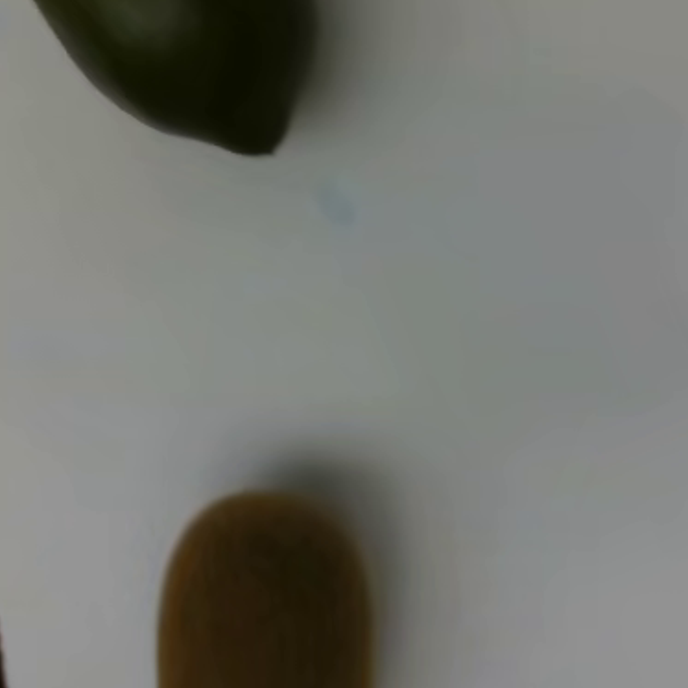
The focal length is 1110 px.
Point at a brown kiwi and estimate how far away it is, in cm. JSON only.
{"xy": [264, 650], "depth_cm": 25.7}
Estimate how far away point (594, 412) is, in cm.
28.0
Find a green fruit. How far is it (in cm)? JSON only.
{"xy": [183, 17], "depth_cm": 22.7}
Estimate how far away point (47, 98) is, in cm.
29.9
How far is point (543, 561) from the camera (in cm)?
28.6
